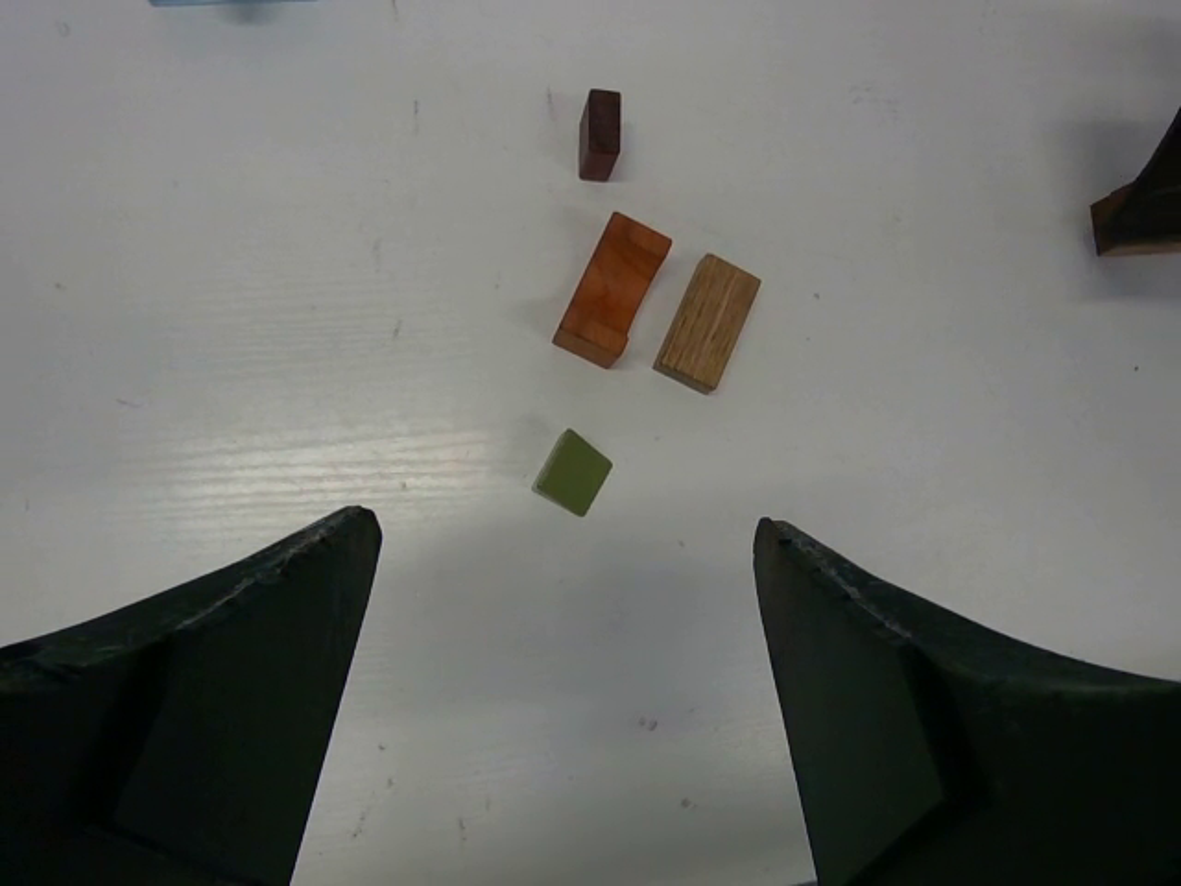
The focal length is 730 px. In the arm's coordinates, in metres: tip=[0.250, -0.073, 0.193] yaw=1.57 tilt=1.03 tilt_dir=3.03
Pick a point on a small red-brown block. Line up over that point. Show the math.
Small red-brown block: pixel (630, 253)
Spot straight below the gripper: (504, 539)
Gap right in the image ≈ 0.050 m
Gap up in the image ≈ 0.127 m
Image right, in the arm's axes = (cos(yaw), sin(yaw)) = (cos(1.57), sin(1.57)) = (0.001, 1.000)
Image up, in the arm's axes = (-sin(yaw), cos(yaw)) = (-1.000, 0.001)
Move = gap right · image right + gap up · image up = 0.050 · (0.001, 1.000) + 0.127 · (-1.000, 0.001) = (-0.127, 0.050) m
New position = tip + move = (0.250, -0.073) + (-0.127, 0.050) = (0.123, -0.023) m
Distance to move = √((-0.127)² + 0.050²) = 0.136 m
Lined up to begin with (within 0.02 m)? 0.136 ≥ 0.02, so no
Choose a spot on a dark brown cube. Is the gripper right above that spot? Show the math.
Dark brown cube: pixel (600, 130)
Spot straight below the gripper: (504, 539)
Gap right in the image ≈ 0.035 m
Gap up in the image ≈ 0.181 m
Image right, in the arm's axes = (cos(yaw), sin(yaw)) = (cos(1.57), sin(1.57)) = (0.001, 1.000)
Image up, in the arm's axes = (-sin(yaw), cos(yaw)) = (-1.000, 0.001)
Move = gap right · image right + gap up · image up = 0.035 · (0.001, 1.000) + 0.181 · (-1.000, 0.001) = (-0.181, 0.035) m
New position = tip + move = (0.250, -0.073) + (-0.181, 0.035) = (0.069, -0.038) m
Distance to move = √((-0.181)² + 0.035²) = 0.184 m
Lined up (within 0.02 m)? 0.184 ≥ 0.02, so no
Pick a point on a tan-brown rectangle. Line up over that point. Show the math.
Tan-brown rectangle: pixel (720, 296)
Spot straight below the gripper: (504, 539)
Gap right in the image ≈ 0.096 m
Gap up in the image ≈ 0.114 m
Image right, in the arm's axes = (cos(yaw), sin(yaw)) = (cos(1.57), sin(1.57)) = (0.001, 1.000)
Image up, in the arm's axes = (-sin(yaw), cos(yaw)) = (-1.000, 0.001)
Move = gap right · image right + gap up · image up = 0.096 · (0.001, 1.000) + 0.114 · (-1.000, 0.001) = (-0.114, 0.096) m
New position = tip + move = (0.250, -0.073) + (-0.114, 0.096) = (0.136, 0.023) m
Distance to move = √((-0.114)² + 0.096²) = 0.149 m
Lined up to begin with (within 0.02 m)? 0.149 ≥ 0.02, so no
